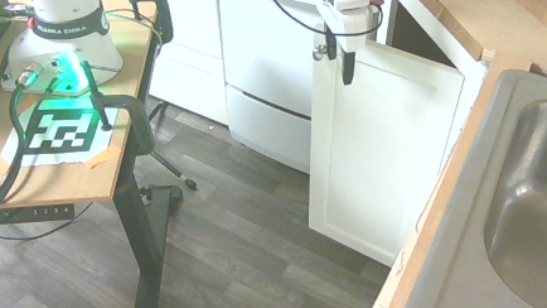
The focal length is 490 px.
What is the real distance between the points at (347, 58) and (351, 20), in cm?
10.5
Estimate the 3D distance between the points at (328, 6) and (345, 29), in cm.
10.9
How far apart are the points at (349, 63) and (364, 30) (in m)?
0.101
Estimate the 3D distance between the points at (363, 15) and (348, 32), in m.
0.039
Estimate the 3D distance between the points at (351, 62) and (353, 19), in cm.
11.8
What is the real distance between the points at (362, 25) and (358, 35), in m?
0.019
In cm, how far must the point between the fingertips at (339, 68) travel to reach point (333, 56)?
4.1
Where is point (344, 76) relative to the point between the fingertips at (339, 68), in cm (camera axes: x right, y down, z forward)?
0.8, 1.6, -4.8
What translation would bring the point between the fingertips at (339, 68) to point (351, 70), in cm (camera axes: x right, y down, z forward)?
2.0, 0.4, -5.4
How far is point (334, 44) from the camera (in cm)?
103.2
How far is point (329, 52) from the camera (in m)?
1.039
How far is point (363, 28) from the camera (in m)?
0.867
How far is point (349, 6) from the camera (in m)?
0.849
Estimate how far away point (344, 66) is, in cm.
95.2
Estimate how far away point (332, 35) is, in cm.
101.9
